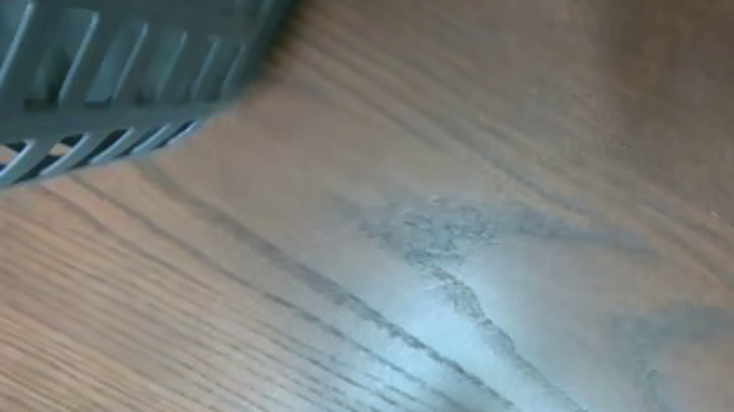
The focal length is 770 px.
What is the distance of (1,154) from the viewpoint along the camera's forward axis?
0.672ft

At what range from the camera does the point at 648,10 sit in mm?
281

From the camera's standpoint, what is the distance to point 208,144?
335mm

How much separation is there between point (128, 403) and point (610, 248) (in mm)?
225

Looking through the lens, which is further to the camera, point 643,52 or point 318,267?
point 318,267

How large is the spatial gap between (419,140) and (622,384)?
0.128 m

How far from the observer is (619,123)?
287 mm

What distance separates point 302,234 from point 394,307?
0.160 ft

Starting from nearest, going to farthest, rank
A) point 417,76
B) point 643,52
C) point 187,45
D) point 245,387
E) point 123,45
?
point 123,45
point 187,45
point 643,52
point 417,76
point 245,387

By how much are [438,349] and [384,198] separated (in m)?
0.066

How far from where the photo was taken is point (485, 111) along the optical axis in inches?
11.85

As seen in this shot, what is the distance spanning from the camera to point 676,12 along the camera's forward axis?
0.278 meters

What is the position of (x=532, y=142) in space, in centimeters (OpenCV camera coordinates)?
(6.5, -2.5, 29.7)

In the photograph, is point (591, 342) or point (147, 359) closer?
point (591, 342)

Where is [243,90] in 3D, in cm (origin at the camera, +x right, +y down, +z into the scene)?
(-4.8, -4.5, 32.3)

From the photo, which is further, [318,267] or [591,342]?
[318,267]

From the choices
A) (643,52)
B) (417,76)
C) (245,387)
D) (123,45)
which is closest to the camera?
(123,45)

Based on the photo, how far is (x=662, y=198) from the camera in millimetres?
284

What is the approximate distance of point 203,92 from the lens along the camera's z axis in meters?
0.285

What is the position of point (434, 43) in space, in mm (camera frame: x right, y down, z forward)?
(27, -63, 305)

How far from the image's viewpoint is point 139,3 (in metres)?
0.212

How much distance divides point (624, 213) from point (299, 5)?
152 millimetres
